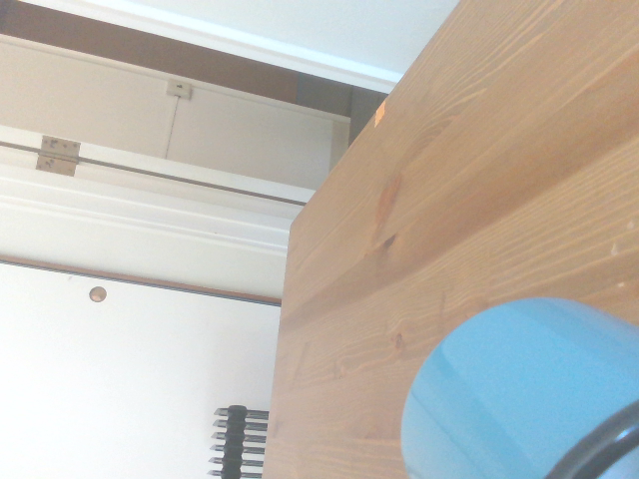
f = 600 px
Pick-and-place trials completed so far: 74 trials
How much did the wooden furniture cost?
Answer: The photo can't tell me that.
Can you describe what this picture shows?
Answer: A tilted view of a wooden surface with a smooth blue object on the right, and white panels, a metal hinge and a row of dark prongs in the background.
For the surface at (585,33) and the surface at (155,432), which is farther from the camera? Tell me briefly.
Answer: The surface at (155,432) lies farther out.
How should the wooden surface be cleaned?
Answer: Wipe gently with a slightly damp cloth.
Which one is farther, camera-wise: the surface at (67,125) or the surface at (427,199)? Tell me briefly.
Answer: The surface at (67,125), it's more distant.
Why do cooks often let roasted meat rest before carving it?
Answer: So it keeps more of its juices.
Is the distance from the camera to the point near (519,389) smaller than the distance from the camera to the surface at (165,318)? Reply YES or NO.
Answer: YES.
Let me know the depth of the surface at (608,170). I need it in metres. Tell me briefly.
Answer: About 0.23 m from the camera.
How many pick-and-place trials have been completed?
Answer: 74 trials have been completed so far.
